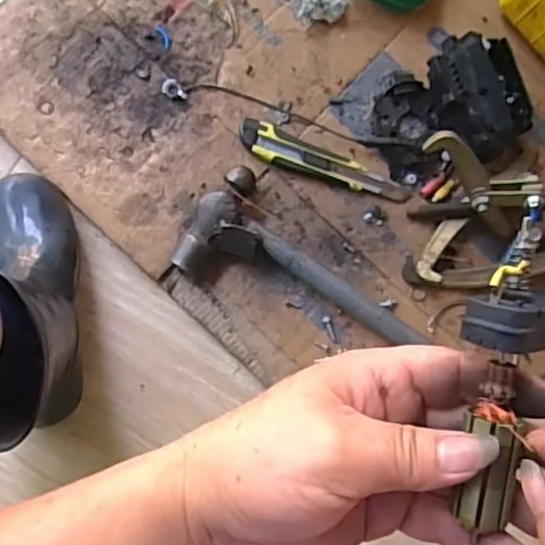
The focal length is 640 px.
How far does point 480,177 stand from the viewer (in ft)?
2.04

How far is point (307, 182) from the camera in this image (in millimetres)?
695

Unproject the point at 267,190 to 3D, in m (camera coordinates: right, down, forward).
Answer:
(-0.006, -0.088, 0.690)

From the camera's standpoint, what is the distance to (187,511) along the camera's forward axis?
0.797 feet

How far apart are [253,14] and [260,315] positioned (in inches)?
13.15

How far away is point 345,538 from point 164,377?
0.42 metres

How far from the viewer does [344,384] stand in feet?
0.82

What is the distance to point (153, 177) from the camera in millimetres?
679

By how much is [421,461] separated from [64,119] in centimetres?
57.1

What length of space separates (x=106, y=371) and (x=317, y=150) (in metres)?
0.32

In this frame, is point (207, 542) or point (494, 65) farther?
point (494, 65)

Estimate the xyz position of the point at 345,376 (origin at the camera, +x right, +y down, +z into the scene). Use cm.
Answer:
(2.9, 4.1, 25.4)

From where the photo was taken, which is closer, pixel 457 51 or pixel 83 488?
pixel 83 488

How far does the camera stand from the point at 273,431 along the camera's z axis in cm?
23.9

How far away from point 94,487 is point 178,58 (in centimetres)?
55.6

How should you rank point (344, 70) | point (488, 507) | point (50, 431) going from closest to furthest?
point (488, 507) < point (50, 431) < point (344, 70)

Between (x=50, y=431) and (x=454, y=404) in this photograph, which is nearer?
(x=454, y=404)

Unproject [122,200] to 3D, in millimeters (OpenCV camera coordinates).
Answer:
(-157, -75, 669)

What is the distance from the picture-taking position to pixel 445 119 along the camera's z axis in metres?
0.69

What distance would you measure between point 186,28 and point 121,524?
593 mm

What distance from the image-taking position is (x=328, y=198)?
695mm

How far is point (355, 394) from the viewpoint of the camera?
0.25 m

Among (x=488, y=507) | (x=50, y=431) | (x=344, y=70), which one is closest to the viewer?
(x=488, y=507)
